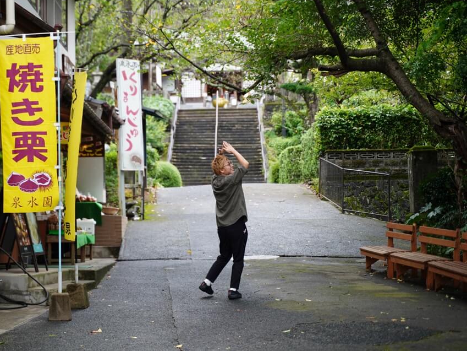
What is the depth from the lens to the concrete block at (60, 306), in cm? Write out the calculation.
Opposite edges: (60, 292), (60, 321)
Actual size across the line of sight ≈ 34.3 cm
Apparent size = 321 − 292 = 29 px
Focal length ≈ 640 px
Depth = focal length × actual size ÷ apparent size = 640 × 34.3 ÷ 29 = 757.0 cm
